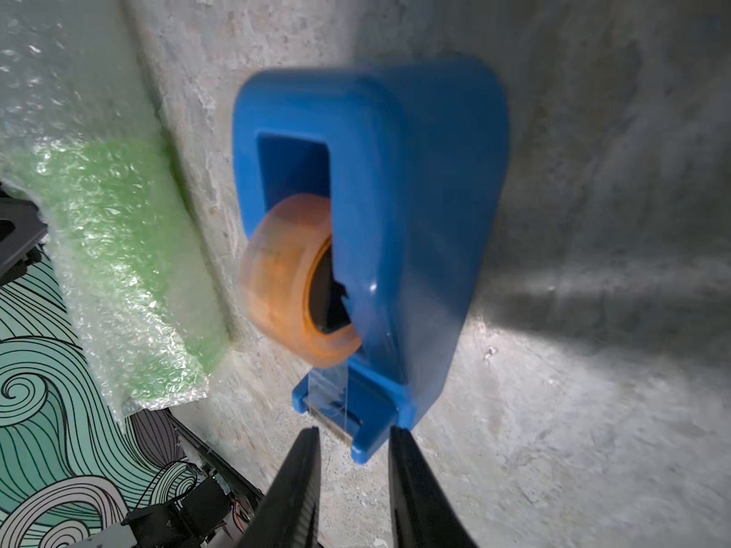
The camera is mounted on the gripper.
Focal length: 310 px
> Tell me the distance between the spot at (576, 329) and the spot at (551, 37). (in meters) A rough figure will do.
0.07
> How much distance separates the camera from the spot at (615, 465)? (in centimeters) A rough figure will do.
10
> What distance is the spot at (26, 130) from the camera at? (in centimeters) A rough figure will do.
15
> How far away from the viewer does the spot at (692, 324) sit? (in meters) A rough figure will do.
0.08
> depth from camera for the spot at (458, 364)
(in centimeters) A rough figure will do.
12
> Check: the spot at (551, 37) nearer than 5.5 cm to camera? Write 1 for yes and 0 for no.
0
